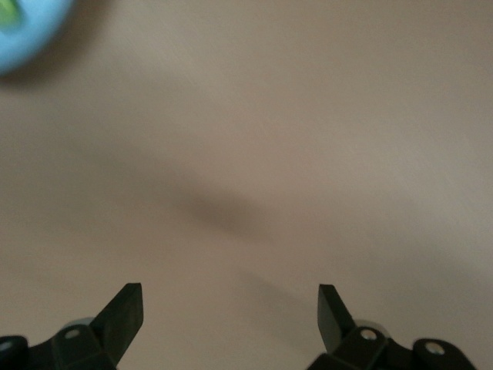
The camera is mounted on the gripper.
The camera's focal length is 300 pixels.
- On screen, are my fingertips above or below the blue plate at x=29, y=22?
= below
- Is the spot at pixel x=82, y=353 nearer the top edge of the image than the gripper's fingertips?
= no
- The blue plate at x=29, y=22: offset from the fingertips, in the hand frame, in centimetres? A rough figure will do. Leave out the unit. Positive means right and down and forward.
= -15, -18, 6
